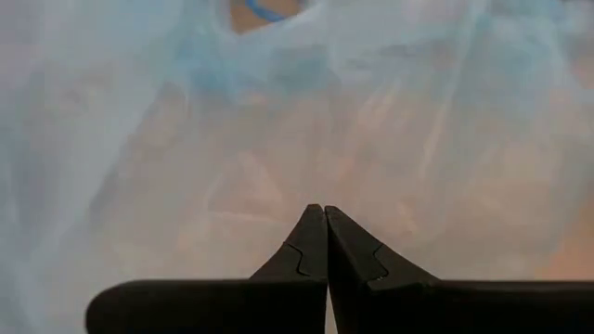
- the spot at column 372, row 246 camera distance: 74 mm
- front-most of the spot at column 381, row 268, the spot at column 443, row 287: The spot at column 443, row 287
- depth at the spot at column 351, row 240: 77 mm
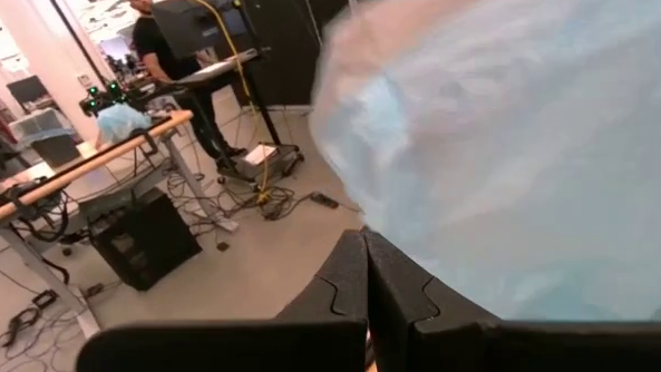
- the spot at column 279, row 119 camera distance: 4290 mm
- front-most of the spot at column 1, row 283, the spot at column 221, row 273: The spot at column 221, row 273
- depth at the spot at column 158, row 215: 2244 mm
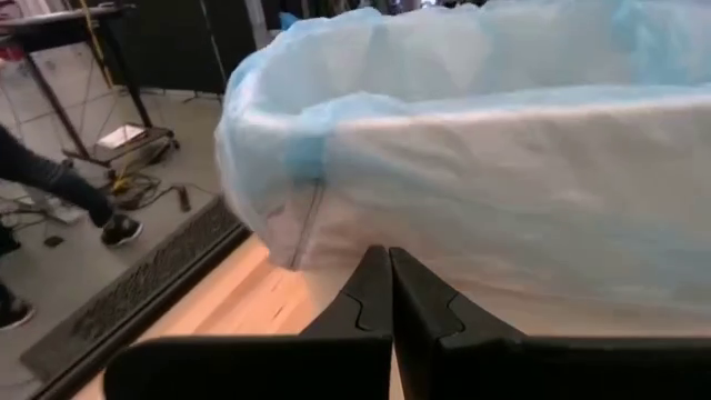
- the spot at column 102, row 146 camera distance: 2577 mm
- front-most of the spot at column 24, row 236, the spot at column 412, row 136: The spot at column 412, row 136
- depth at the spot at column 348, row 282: 79 mm
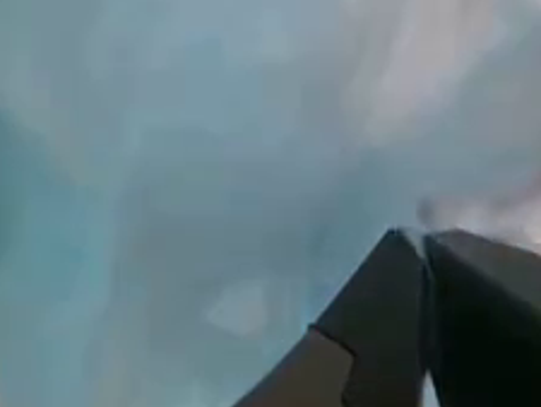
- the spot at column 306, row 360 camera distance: 71 mm
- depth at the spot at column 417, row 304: 82 mm
